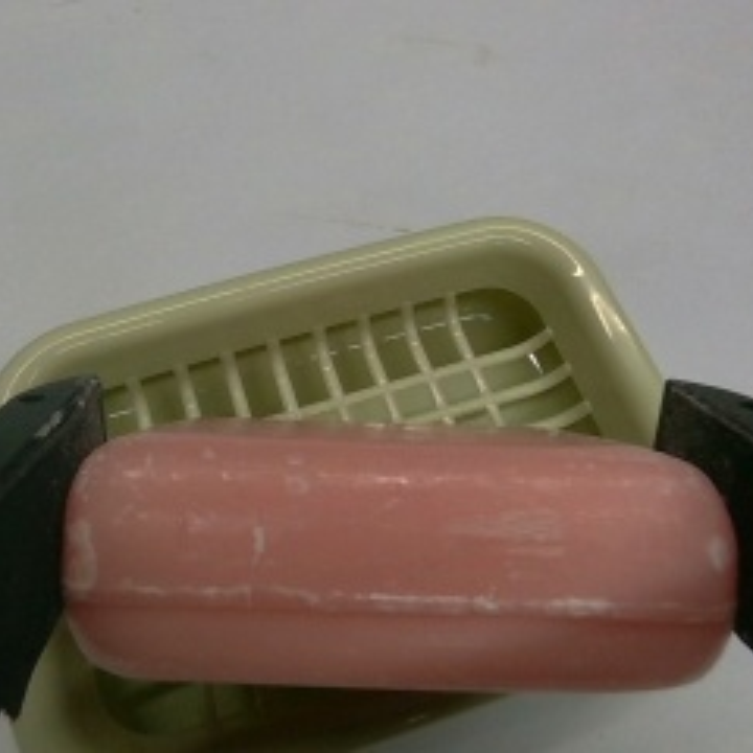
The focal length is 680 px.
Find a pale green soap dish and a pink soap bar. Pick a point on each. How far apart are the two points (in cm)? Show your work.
Pale green soap dish: pixel (456, 324), depth: about 14.7 cm
Pink soap bar: pixel (415, 556), depth: about 7.1 cm
Difference in the image plane: about 3.6 cm
Depth difference = 14.7 - 7.1 = 7.6 cm
Distance = sqrt(difference in the image plane^2 + depth difference^2) = sqrt(3.6^2 + 7.6^2) = 8.4 cm
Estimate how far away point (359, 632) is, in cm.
7.1
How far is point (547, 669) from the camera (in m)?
0.073
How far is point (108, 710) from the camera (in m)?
0.122
